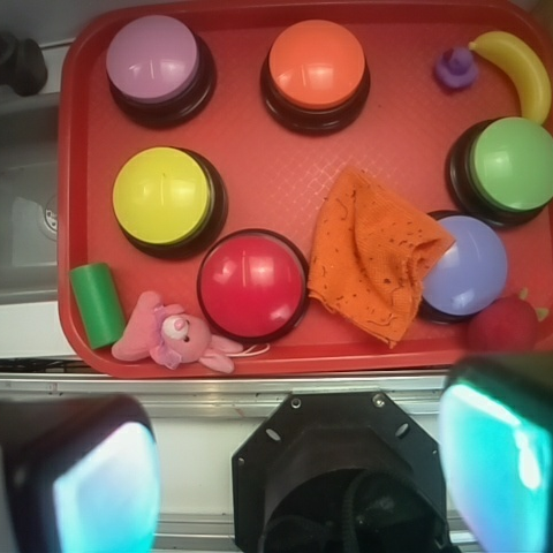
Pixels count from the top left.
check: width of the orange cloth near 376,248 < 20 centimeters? yep
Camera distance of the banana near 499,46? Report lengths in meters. It's about 0.296 meters away.
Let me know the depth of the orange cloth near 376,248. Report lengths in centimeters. About 26.2 centimeters from the camera.
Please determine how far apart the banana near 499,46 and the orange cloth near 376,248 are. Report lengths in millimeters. Best guess: 206 millimeters.
